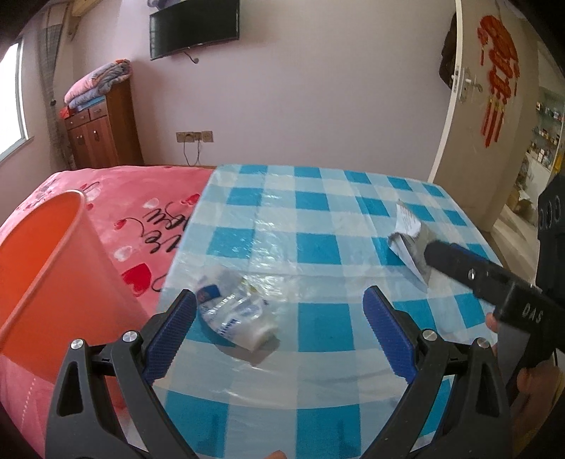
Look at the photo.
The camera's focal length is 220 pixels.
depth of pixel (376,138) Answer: 1244 mm.
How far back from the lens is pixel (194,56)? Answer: 1045 mm.
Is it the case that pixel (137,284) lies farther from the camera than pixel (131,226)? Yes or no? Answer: No.
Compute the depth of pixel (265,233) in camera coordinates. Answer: 293 mm.
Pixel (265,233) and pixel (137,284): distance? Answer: 277 mm.
